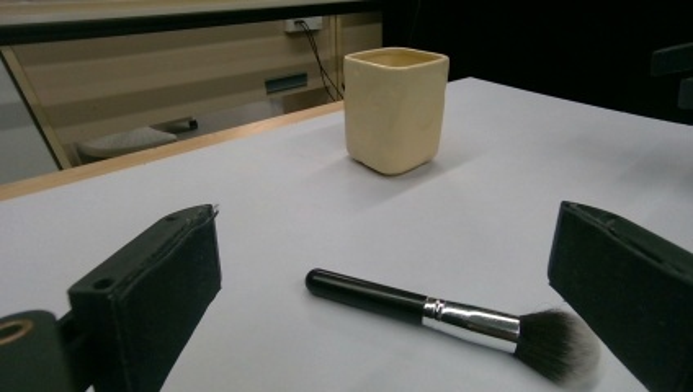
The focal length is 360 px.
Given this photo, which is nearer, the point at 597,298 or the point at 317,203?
the point at 597,298

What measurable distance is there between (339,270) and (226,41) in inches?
54.03

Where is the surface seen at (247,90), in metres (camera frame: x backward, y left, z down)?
(-1.522, 0.429, -0.453)

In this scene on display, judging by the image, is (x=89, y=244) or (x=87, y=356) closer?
(x=87, y=356)

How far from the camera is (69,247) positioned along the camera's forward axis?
282 mm

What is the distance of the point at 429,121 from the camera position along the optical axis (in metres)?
0.352

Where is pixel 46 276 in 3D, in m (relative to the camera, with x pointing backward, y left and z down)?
(-0.255, 0.218, 0.059)

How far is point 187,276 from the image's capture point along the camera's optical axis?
0.076 metres

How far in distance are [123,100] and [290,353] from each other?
137.5 cm

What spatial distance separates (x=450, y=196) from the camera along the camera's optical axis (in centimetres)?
33.6

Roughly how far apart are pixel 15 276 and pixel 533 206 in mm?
416

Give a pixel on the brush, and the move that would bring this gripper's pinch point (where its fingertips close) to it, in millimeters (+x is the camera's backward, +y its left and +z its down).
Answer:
(425,311), offset (-92, -36, 60)

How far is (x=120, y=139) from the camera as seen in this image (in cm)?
171.1

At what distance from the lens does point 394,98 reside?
31.7 centimetres

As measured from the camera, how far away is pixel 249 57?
1.453 meters

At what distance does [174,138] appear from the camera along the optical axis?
70.13 inches

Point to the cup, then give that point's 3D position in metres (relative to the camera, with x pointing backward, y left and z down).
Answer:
[396,111], at (-0.324, -0.045, -0.077)

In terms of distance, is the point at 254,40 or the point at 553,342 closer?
the point at 553,342

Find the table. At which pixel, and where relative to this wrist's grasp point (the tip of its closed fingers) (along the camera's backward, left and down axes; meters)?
(505, 164), offset (-0.276, -0.165, -0.042)

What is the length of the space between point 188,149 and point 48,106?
1.013 m
